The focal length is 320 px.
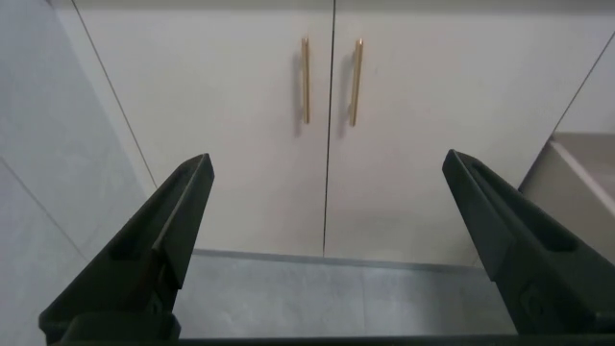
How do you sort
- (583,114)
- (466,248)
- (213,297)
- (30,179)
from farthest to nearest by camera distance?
(213,297), (466,248), (583,114), (30,179)

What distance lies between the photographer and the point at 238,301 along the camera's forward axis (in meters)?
0.90

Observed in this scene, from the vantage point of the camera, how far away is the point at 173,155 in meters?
0.66

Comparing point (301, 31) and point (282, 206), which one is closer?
point (301, 31)

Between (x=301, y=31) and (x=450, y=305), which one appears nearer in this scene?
(x=301, y=31)

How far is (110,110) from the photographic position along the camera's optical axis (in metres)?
0.59

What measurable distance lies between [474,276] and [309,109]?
76.6 centimetres

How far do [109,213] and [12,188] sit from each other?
20.7 centimetres

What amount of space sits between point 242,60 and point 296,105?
118 mm

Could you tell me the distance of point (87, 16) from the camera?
0.48m

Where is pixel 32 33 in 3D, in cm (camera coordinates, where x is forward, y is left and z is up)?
(44.7, 40.2, 21.6)

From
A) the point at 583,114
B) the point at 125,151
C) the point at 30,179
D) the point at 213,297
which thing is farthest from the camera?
the point at 213,297

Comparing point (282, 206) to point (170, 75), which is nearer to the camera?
point (170, 75)

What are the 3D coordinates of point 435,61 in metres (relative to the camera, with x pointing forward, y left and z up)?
(0.480, -0.204, 0.186)

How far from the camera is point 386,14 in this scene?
442 mm

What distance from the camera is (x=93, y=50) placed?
0.52 meters

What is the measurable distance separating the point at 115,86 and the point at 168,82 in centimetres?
10.6

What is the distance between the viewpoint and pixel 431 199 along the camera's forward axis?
2.245 feet

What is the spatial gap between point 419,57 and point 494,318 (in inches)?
30.17

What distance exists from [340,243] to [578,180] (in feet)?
1.68

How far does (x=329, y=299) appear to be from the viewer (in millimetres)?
899

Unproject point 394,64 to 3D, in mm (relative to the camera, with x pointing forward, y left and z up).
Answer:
(491, -142, 183)

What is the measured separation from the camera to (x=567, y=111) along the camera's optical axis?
20.34 inches
